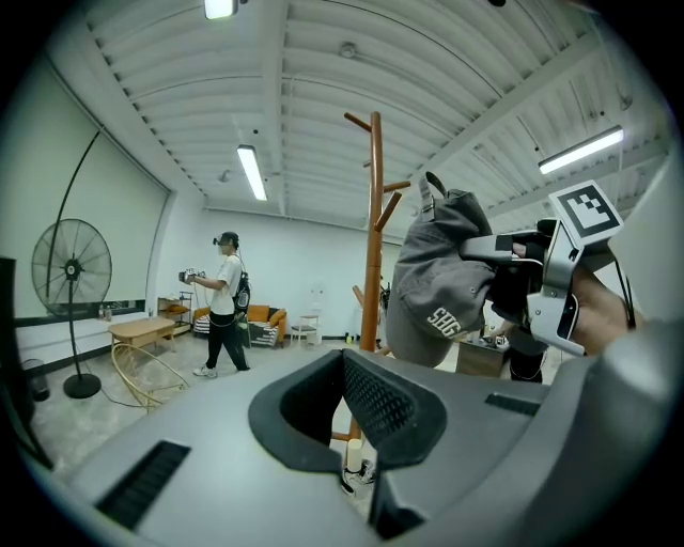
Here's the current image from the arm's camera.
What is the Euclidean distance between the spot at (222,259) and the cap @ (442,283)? About 5.17 m
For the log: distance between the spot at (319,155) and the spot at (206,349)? About 4.37 m
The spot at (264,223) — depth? About 4.34 m
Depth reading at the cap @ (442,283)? About 0.19 m
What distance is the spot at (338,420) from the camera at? About 1.55 m
